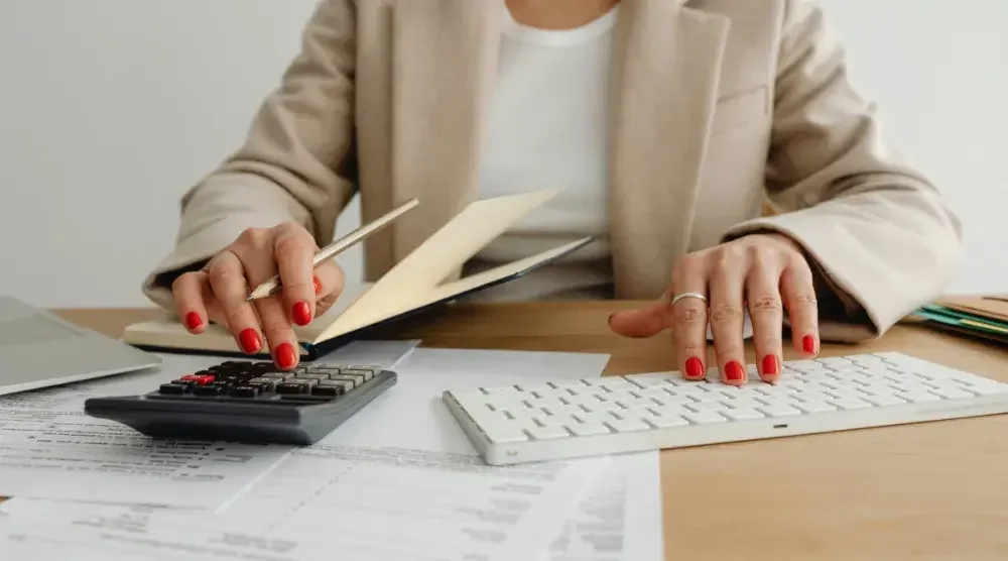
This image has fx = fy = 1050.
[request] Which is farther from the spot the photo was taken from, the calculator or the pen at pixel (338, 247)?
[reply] The pen.
